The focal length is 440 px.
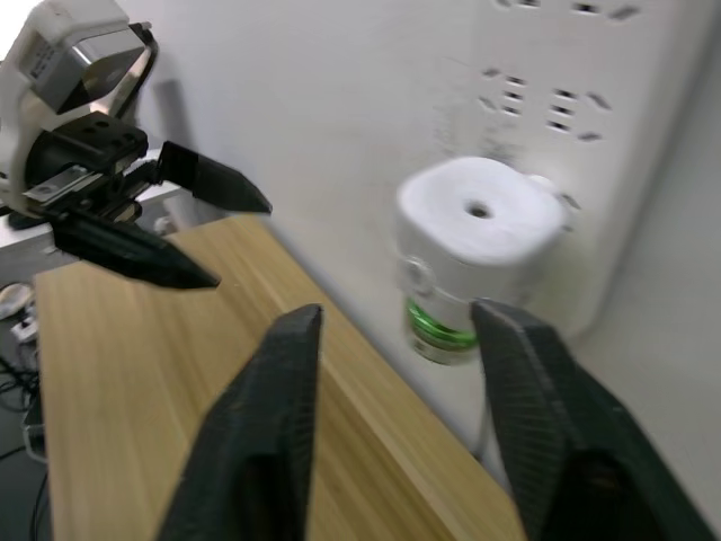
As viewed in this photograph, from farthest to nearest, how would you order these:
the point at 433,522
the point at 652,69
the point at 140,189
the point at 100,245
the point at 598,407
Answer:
1. the point at 433,522
2. the point at 140,189
3. the point at 100,245
4. the point at 652,69
5. the point at 598,407

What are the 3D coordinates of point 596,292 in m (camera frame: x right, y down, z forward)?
(0.105, 0.010, 0.194)

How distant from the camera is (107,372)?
1.400ft

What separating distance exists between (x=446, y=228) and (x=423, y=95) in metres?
0.15

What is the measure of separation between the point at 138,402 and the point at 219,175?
0.827ft

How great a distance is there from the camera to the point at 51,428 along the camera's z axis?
1.242 ft

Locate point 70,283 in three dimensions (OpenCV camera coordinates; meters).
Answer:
(-0.358, 0.018, 0.536)

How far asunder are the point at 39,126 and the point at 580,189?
0.818 ft

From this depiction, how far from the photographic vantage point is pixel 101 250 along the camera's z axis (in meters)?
0.20

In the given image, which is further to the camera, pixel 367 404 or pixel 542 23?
pixel 367 404

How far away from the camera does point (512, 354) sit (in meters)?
0.08

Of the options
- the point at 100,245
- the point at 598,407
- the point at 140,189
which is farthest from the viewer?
the point at 140,189

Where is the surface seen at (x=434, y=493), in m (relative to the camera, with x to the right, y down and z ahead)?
(0.055, 0.169, 0.329)

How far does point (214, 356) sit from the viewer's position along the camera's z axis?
1.448ft

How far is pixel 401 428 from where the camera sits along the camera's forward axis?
0.37 meters

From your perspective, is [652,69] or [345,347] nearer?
[652,69]

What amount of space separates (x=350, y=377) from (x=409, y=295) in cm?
25.3

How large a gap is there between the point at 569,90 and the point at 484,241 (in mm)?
70

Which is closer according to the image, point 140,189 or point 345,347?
point 140,189

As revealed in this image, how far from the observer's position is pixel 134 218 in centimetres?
26.3

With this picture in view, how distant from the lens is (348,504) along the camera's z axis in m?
0.32

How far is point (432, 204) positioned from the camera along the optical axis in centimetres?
16.7

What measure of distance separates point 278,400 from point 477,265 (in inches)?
4.06
